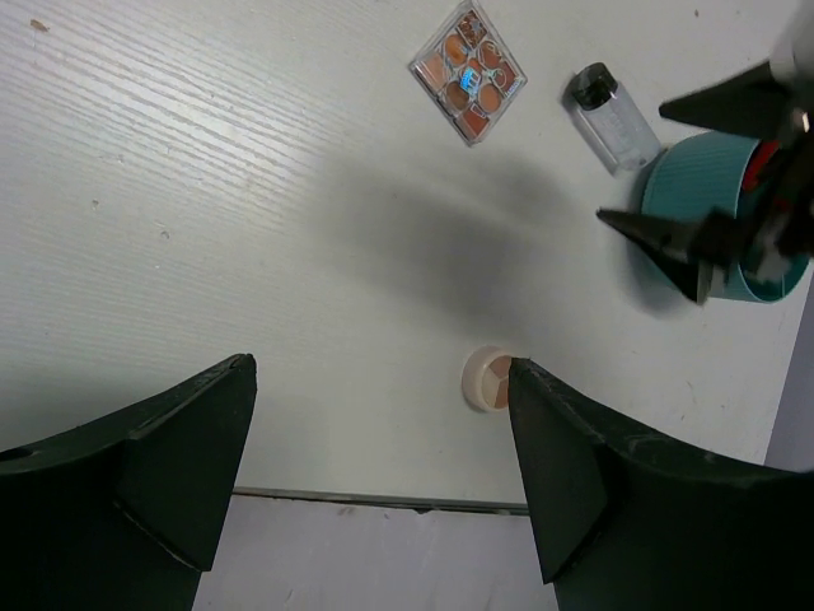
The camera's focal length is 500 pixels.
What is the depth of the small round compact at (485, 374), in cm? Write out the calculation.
Physical size ≈ 4.8 cm
Opposite edges: (482, 411), (488, 347)
Size in the image = √((488 − 482)² + (411 − 347)²) = 64 px
Distance from the camera = focal length × physical size ÷ size in the image = 500 × 4.8 ÷ 64 = 37.5 cm
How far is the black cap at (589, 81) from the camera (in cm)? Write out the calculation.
Physical size ≈ 3.0 cm
Opposite edges: (581, 71), (605, 101)
Size in the image = √((605 − 581)² + (101 − 71)²) = 38 px
Distance from the camera = focal length × physical size ÷ size in the image = 500 × 3.0 ÷ 38 = 39.5 cm
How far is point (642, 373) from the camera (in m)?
0.495
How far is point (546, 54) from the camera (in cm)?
37.9
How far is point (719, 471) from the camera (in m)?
0.065
